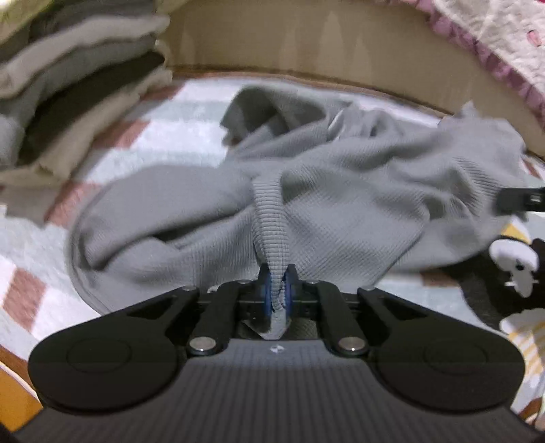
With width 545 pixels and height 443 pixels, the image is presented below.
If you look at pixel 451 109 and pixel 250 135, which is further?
pixel 451 109

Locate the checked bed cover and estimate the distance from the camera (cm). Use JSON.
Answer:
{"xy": [177, 136], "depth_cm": 30.1}

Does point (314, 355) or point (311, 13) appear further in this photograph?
point (311, 13)

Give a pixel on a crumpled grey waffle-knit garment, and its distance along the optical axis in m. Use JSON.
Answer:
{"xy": [357, 191], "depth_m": 0.185}

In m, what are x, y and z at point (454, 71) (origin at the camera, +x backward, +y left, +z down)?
(-0.366, -0.372, -0.290)

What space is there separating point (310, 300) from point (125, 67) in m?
0.398

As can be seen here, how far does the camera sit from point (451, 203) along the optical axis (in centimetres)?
18.7

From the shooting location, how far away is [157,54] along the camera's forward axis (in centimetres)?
35.5

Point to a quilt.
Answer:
(493, 37)

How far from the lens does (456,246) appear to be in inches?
7.01

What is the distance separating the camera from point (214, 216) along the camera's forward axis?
16.0 cm

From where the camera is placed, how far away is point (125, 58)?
0.276m

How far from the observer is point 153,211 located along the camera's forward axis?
0.501 ft

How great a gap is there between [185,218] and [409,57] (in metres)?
0.501

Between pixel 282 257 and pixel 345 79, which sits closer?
pixel 282 257

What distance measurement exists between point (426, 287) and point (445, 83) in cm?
45.7

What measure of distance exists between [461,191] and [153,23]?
0.475 metres

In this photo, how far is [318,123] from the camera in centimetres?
21.6

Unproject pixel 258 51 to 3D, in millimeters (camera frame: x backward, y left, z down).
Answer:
(-439, 34, -323)

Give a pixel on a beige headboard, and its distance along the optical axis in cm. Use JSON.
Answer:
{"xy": [306, 44], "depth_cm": 41.4}

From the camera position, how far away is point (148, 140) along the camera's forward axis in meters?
0.295
